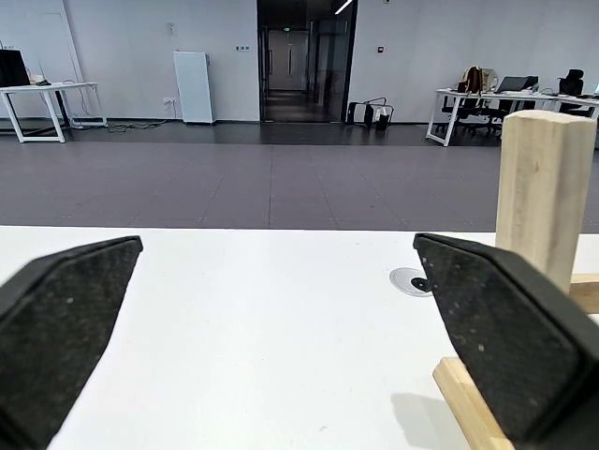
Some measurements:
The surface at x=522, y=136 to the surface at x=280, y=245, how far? 36.2 centimeters
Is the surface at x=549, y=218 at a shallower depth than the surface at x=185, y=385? yes
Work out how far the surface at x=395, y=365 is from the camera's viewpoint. 28.0 centimeters
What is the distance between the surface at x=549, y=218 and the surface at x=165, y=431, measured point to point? 30.4 centimeters
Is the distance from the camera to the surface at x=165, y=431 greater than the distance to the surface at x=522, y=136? yes
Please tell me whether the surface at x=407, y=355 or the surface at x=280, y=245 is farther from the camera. the surface at x=280, y=245
